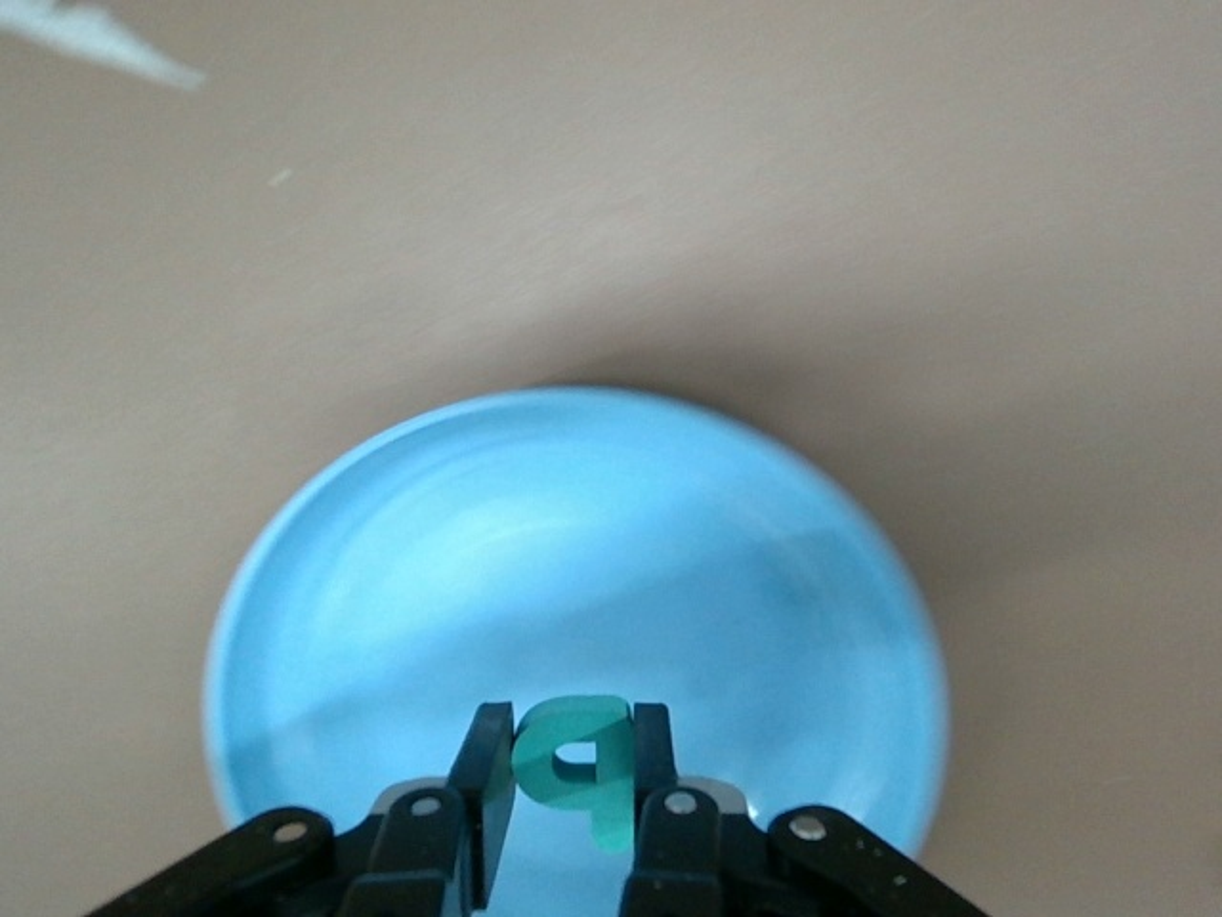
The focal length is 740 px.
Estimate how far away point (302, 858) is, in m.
0.105
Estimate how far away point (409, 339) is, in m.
0.200
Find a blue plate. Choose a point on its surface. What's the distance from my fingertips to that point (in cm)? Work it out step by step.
Where the fingertips would meet: at (570, 746), depth ≈ 16.4 cm
Blue plate: at (537, 545), depth ≈ 20.3 cm
Forward = object depth - fingertip depth = 20.3 - 16.4 = 3.9 cm
Right of the fingertips ≈ -1.1 cm
Down from the fingertips ≈ -4.1 cm
Distance = sqrt(forward^2 + right^2 + down^2) = sqrt(3.9^2 + (-1.1)^2 + (-4.1)^2) = 5.8 cm
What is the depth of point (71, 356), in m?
0.204
